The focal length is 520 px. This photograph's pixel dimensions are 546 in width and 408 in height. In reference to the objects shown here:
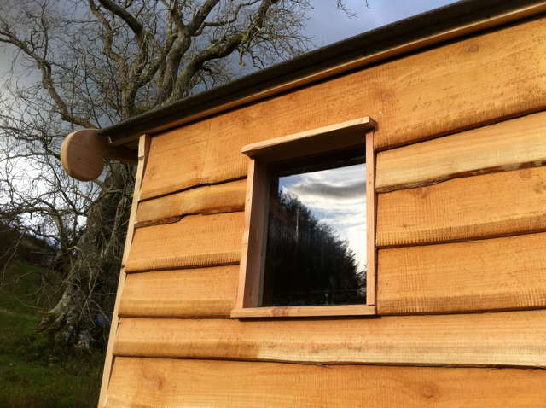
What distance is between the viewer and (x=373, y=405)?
238 cm

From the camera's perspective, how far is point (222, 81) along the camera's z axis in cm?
1290

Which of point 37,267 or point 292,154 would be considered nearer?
point 292,154

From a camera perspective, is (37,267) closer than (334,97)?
No

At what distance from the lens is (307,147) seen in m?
3.17

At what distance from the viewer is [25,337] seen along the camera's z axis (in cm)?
1156

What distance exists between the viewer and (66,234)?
877 centimetres

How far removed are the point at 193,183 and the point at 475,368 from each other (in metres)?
2.19

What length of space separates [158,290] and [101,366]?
7.26 metres

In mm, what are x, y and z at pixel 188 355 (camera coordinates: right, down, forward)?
(-508, 915, 3137)

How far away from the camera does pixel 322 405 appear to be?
8.30 ft

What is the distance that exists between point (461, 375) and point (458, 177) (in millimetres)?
907

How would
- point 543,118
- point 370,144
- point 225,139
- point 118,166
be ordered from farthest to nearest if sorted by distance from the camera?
point 118,166 → point 225,139 → point 370,144 → point 543,118

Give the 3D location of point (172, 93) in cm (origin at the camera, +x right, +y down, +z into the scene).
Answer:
(-222, -244, 1148)

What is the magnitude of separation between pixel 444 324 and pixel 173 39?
1272 cm

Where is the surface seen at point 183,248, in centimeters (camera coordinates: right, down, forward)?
(-60, 30, 348)

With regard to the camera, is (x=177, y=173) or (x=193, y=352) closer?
(x=193, y=352)

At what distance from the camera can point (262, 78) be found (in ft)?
10.9

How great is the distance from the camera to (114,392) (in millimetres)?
3520

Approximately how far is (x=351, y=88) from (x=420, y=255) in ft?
3.64

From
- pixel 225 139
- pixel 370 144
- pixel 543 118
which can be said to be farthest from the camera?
pixel 225 139

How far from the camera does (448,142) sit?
2570 millimetres

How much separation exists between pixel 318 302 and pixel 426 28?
61.9 inches
